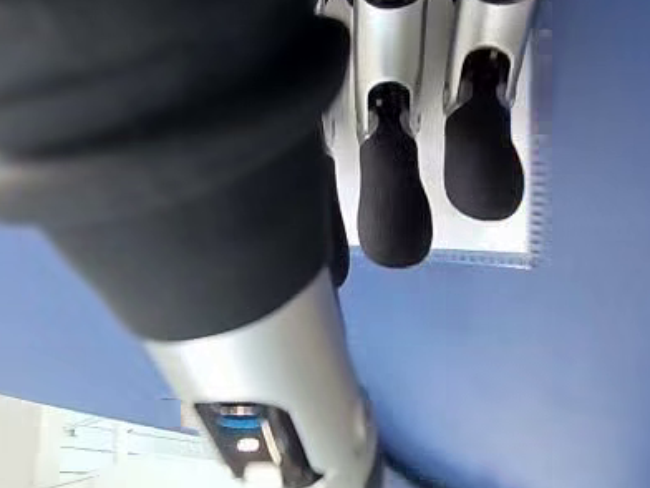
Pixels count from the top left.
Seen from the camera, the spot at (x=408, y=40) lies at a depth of 127 mm.
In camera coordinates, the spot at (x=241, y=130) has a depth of 52 mm.
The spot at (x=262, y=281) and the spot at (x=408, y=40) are 90 mm apart.
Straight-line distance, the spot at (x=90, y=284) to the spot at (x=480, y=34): 104 mm.
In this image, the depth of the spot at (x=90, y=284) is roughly 63 mm.
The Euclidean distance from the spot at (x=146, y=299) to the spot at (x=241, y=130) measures 25 mm.
